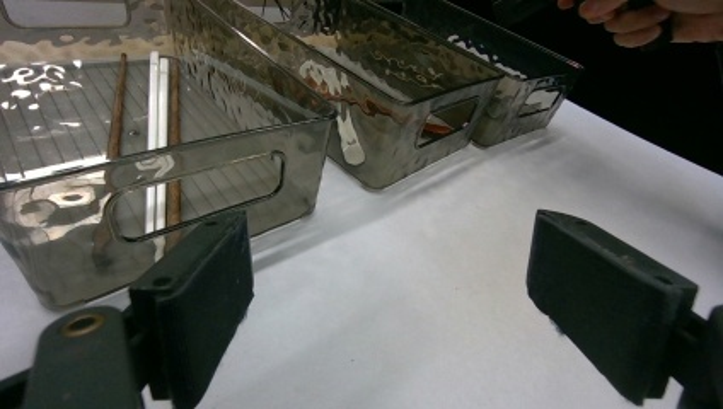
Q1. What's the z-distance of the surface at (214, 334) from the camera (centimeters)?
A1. 7.7

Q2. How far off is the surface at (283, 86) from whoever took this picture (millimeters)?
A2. 236

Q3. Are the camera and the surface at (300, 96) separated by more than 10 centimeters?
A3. Yes

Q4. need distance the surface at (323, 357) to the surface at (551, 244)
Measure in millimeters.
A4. 131

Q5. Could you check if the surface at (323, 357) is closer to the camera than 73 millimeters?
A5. No

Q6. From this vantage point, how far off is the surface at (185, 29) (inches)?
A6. 13.0

